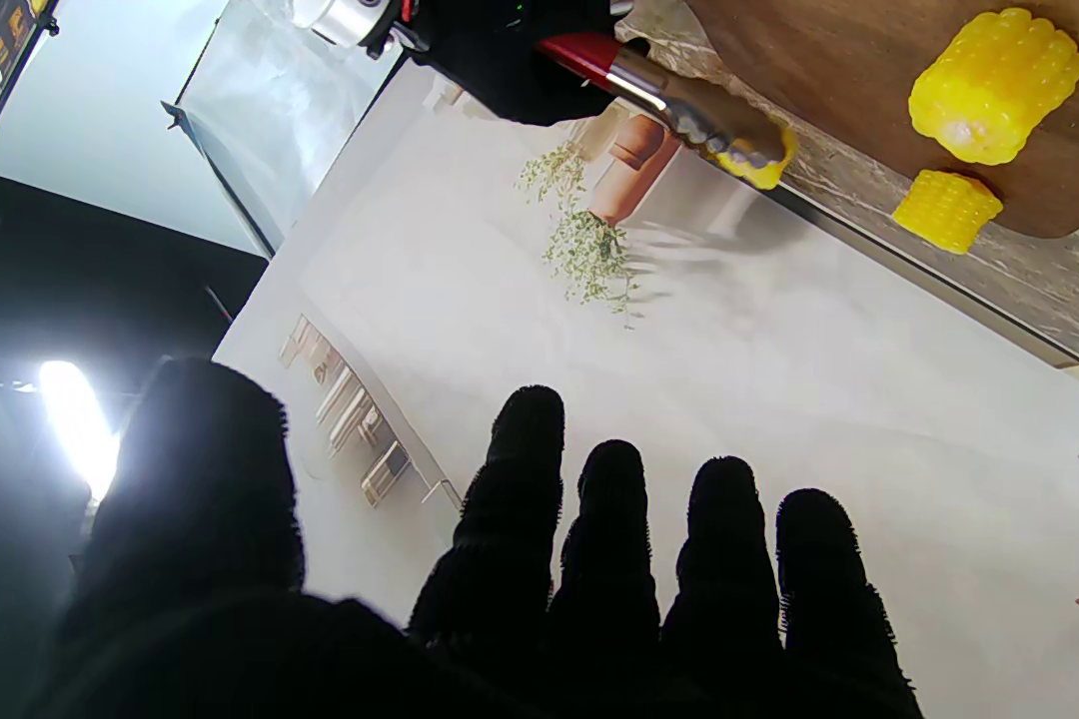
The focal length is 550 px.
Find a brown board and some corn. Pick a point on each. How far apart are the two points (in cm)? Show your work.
Brown board: pixel (831, 56), depth ≈ 28.3 cm
Corn: pixel (1000, 78), depth ≈ 18.3 cm
Difference in the image plane ≈ 6.5 cm
Depth difference = 28.3 - 18.3 = 10.0 cm
Distance = √(difference in the image plane² + depth difference²) = √(6.5² + 10.0²) = 11.9 cm
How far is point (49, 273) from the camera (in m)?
3.06
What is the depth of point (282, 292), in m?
1.25
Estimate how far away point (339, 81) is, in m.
1.99
